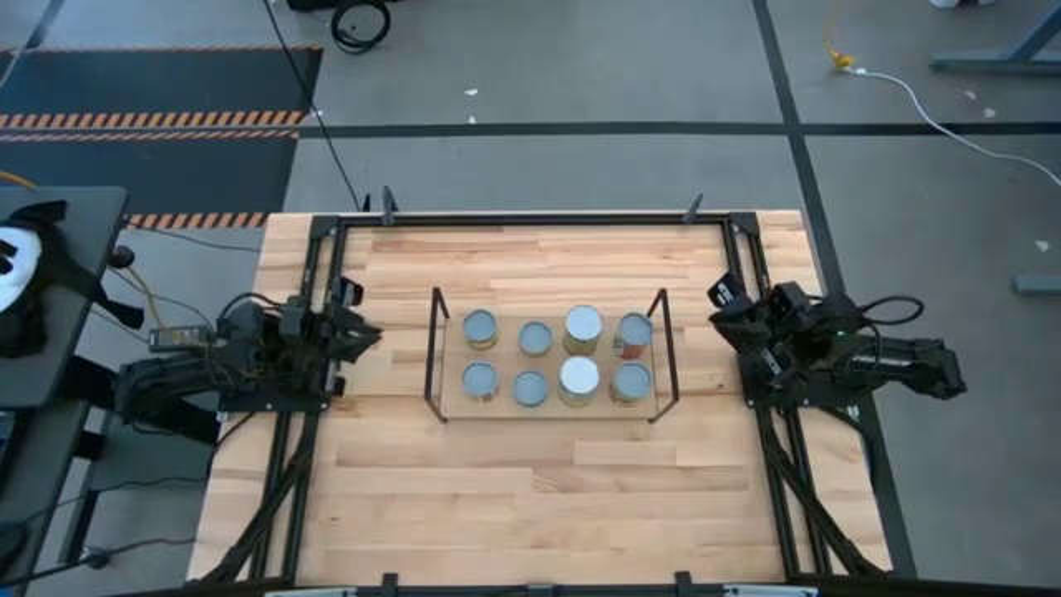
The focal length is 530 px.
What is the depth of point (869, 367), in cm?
90.3
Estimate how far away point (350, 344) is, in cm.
77.9
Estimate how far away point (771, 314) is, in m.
0.792
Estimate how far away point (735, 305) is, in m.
0.782
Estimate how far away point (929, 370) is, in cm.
85.7
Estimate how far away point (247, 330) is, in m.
0.758
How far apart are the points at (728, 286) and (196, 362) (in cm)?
86.3
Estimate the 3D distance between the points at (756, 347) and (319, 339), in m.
0.644
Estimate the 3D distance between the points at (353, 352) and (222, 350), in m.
0.237
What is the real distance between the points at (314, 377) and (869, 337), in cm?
87.4
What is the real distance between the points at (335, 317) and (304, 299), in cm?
5.2
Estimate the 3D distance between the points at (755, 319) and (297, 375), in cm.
76.0
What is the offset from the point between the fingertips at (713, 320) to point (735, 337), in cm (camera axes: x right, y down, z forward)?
3.5, 2.4, 1.2
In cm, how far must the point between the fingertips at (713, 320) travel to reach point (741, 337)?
5.6
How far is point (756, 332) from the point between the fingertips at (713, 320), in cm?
6.4
